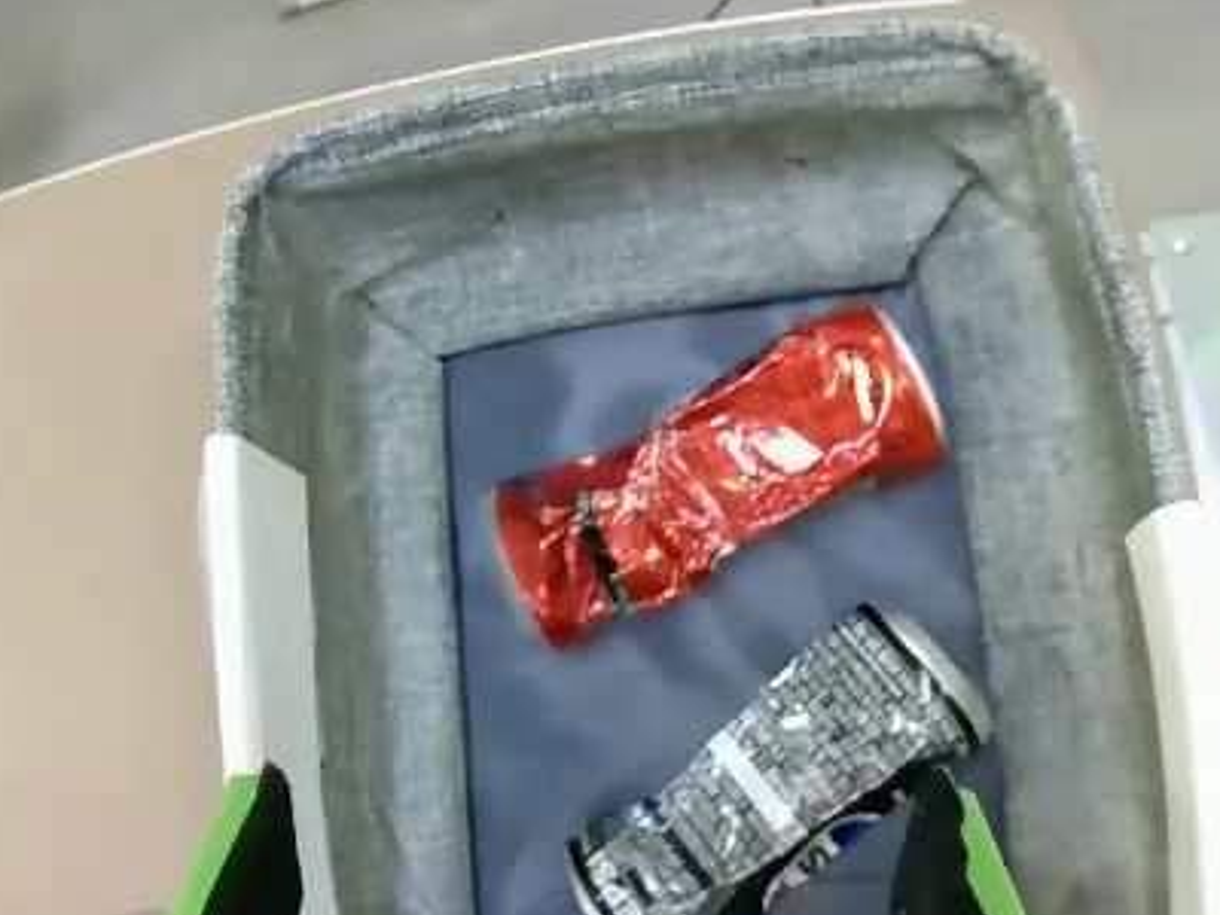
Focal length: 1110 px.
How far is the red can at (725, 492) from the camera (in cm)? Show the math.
True span: about 4.3 cm
Edge pixels: (681, 407), (751, 542)
Apparent span = sqrt((751 - 681)^2 + (542 - 407)^2) = 152 px
Distance from the camera = focal length * true span / apparent span = 1110 * 4.3 / 152 = 31.4 cm
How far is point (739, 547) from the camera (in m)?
0.314
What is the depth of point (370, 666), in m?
0.302
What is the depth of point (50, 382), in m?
0.399
